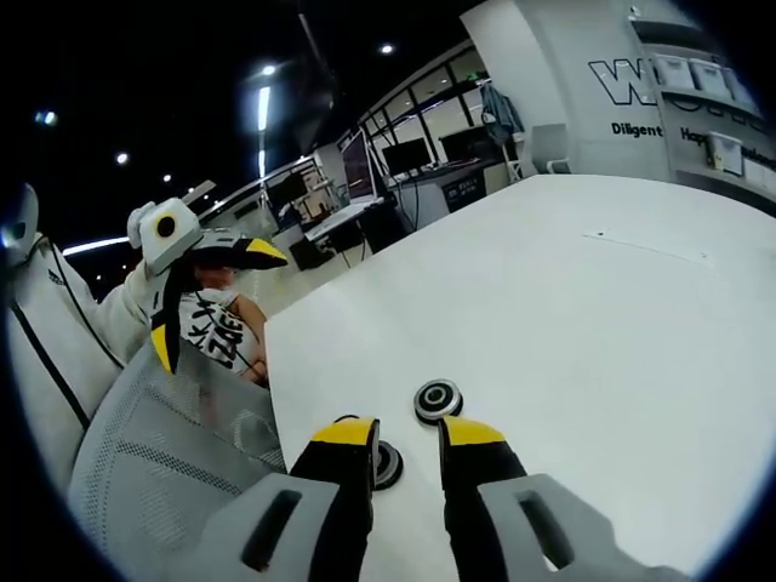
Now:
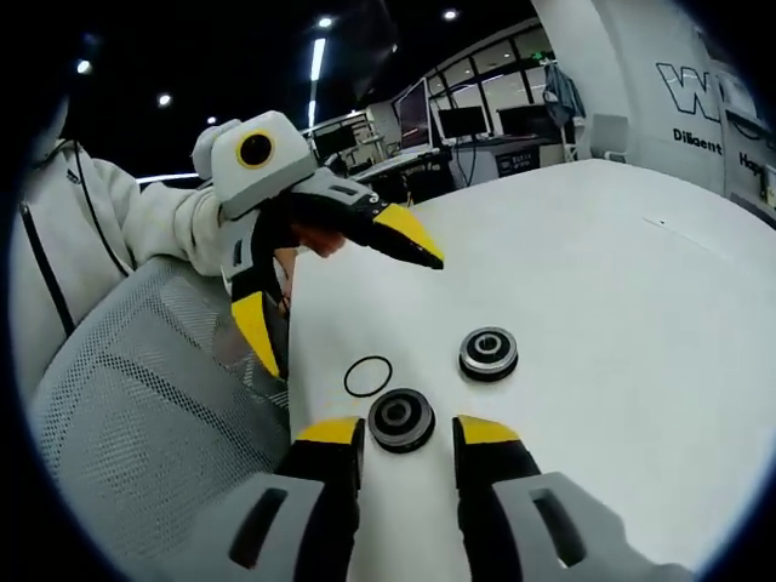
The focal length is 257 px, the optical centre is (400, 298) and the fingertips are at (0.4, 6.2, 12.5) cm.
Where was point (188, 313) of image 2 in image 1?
[180, 394]
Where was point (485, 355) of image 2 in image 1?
[434, 405]
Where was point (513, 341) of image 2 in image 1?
[456, 389]
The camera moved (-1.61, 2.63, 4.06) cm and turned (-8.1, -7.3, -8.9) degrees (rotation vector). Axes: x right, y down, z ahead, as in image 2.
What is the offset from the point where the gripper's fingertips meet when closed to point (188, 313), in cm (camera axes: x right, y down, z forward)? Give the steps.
In image 1: (180, 394)
Lens distortion: too large to triangulate
Depth by eye ≈ 20.5 cm
Right of the camera ≈ -22.5 cm
Down from the camera ≈ 1.6 cm
From the fingertips = (right, down, depth) − fingertips = (-22.5, 1.6, 20.5) − (0.4, 6.2, 12.5) = (-22.9, -4.6, 8.0) cm
Between the fingers? no
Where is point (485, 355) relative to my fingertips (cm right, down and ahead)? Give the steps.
In image 1: (434, 405)
Lens distortion: too large to triangulate
Depth by eye ≈ 16.6 cm
Right of the camera ≈ 5.8 cm
Down from the camera ≈ 4.0 cm
From the fingertips = (right, down, depth) − fingertips = (5.8, 4.0, 16.6) − (0.4, 6.2, 12.5) = (5.4, -2.2, 4.1) cm
Between the fingers? no
